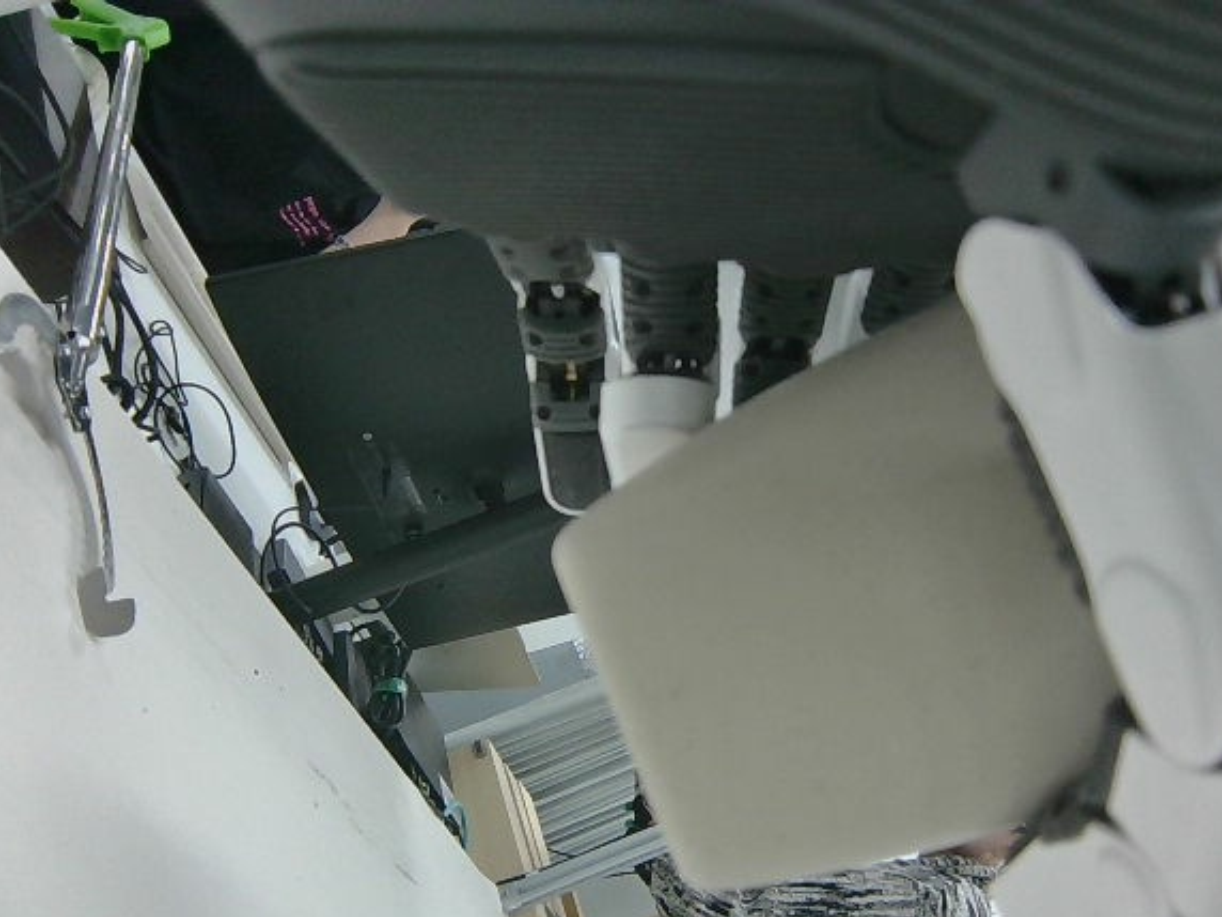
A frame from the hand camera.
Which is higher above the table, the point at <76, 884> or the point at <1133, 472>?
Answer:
The point at <1133, 472>.
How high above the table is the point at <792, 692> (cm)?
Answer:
~23.2 centimeters.
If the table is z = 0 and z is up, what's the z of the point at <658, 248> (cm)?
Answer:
~23.2 centimeters.
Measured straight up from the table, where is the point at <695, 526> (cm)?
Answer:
~22.8 centimeters.
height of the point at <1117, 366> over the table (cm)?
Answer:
~25.7 centimeters.
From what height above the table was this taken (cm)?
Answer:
~21.1 centimeters.
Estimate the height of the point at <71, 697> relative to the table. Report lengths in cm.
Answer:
~0.0 centimeters.
